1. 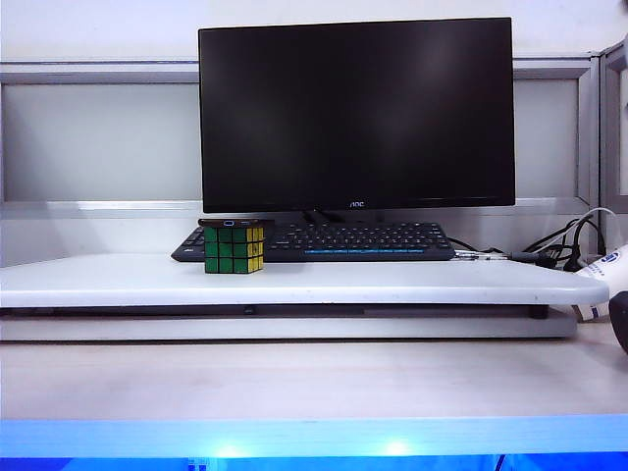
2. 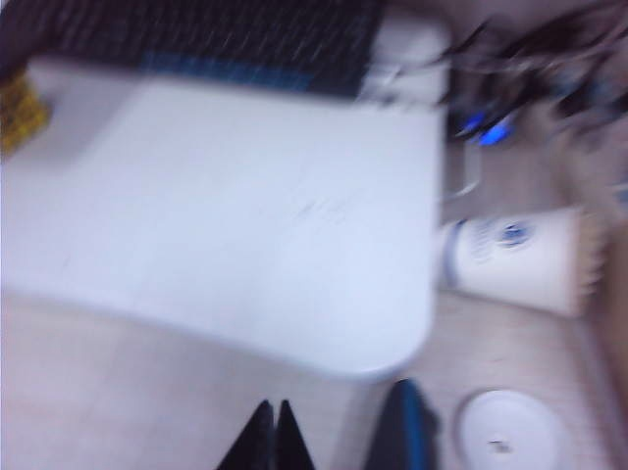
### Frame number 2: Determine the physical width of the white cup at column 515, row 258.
6.2 centimeters

